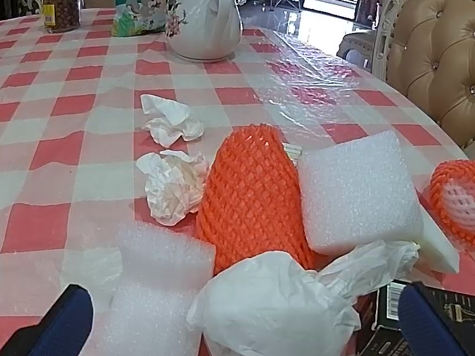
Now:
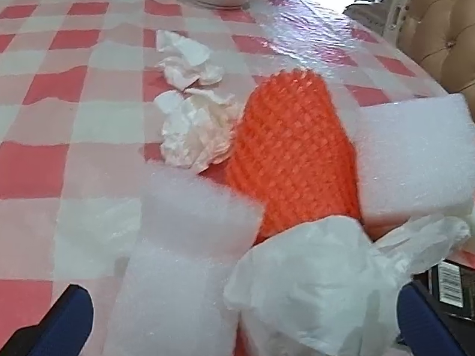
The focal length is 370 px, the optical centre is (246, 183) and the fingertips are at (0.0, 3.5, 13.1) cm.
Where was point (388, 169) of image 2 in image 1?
[327, 207]
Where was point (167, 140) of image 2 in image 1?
[149, 196]
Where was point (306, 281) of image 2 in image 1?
[245, 306]
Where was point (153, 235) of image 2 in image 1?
[131, 276]
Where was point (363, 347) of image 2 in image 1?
out of view
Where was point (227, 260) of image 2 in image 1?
[191, 292]
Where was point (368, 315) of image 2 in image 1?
[301, 332]
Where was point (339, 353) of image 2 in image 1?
out of view
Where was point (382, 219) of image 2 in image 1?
[327, 250]
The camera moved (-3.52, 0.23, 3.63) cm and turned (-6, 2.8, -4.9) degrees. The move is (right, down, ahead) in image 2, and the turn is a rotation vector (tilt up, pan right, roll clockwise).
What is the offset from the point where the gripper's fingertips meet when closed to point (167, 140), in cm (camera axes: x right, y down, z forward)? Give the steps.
In image 1: (149, 196)
Lens distortion: small
Corrected for the turn = (149, 196) rotated by (6, -2.8, 4.9) degrees = (130, 148)
Disparity in x = 130 − 167 = -37 px
Pixels from centre = 130 − 246 = -116 px
Depth = (focal length × move right − pixels from centre × move ahead) / disparity = (370 × (-3.52) − (-116) × 3.63) / (-37) = (-1302.4 − (-421.08)) / (-37) = -881.32 / (-37) = 23.8 cm
Right of the camera = (x − centre x) × depth / focal length = (167 − 246) × 23.8 / 370 = -5.1 cm
Down from the camera = (y − centre y) × depth / focal length = (140 − 183) × 23.8 / 370 = -2.8 cm
Offset = (right, down, depth) − fingertips = (-5.1, -2.8, 23.8) − (0.0, 3.5, 13.1) = (-5.1, -6.3, 10.7) cm
Between the fingers? no
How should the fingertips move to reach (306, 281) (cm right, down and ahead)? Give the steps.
In image 1: (245, 306)
Lens distortion: small
Corrected for the turn = (245, 306) rotated by (6, -2.8, 4.9) degrees = (219, 263)
Disparity in x = 219 − 306 = -87 px
Pixels from centre = 219 − 246 = -27 px
Depth = (focal length × move right − pixels from centre × move ahead) / disparity = (370 × (-3.52) − (-27) × 3.63) / (-87) = (-1302.4 − (-98.01)) / (-87) = -1204.39 / (-87) = 13.8 cm
Right of the camera ≈ 2.3 cm
Down from the camera ≈ 3.8 cm
Offset = (right, down, depth) − fingertips = (2.3, 3.8, 13.8) − (0.0, 3.5, 13.1) = (2.3, 0.3, 0.7) cm
Between the fingers? maybe
